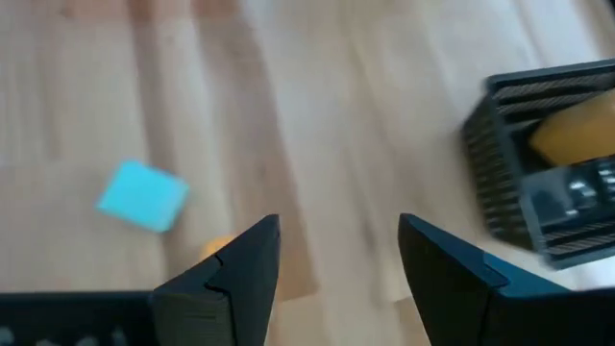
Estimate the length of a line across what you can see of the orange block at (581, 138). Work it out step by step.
Actual size ≈ 3.8 cm
Endpoints: (568, 108), (590, 158)
Size in the image = sqrt((590 - 568)^2 + (158 - 108)^2) = 55 px
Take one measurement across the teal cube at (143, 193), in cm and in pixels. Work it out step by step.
Actual size ≈ 3.2 cm
Endpoints: (132, 223), (154, 167)
Size in the image = sqrt((154 - 132)^2 + (223 - 167)^2) = 60 px
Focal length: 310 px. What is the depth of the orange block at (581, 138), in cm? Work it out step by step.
Distance from the camera = focal length * actual size / size in the image = 310 * 3.8 / 55 = 21.4 cm
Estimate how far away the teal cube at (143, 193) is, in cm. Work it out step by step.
Distance from the camera = focal length * actual size / size in the image = 310 * 3.2 / 60 = 16.5 cm
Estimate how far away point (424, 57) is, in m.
0.24
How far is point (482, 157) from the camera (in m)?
0.20
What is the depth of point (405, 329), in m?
0.20
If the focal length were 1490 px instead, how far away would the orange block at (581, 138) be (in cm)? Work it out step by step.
Distance from the camera = focal length * actual size / size in the image = 1490 * 3.8 / 55 = 102.9 cm
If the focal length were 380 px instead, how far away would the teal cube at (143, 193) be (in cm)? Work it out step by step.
Distance from the camera = focal length * actual size / size in the image = 380 * 3.2 / 60 = 20.3 cm
